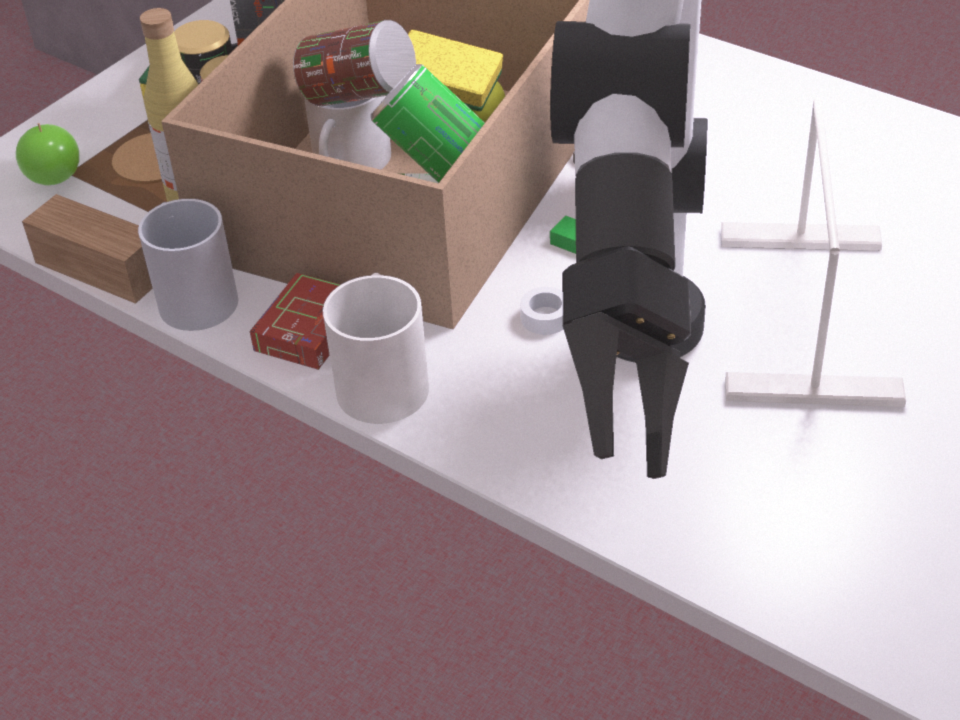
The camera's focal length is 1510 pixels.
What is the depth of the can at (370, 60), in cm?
157.2
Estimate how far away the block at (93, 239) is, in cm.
155.2
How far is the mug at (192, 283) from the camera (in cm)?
147.6
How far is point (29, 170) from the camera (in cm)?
164.0
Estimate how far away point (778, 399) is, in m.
1.375
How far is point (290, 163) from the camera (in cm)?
141.7
